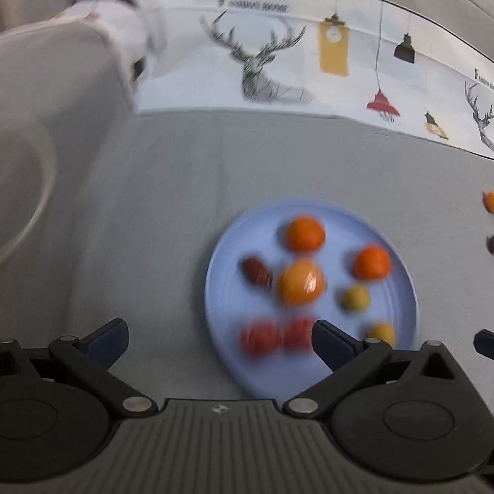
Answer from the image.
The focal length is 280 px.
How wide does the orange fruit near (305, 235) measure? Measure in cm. About 3.8 cm
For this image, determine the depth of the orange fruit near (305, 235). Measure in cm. About 24.9 cm
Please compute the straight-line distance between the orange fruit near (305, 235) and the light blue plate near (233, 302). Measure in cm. About 8.9 cm
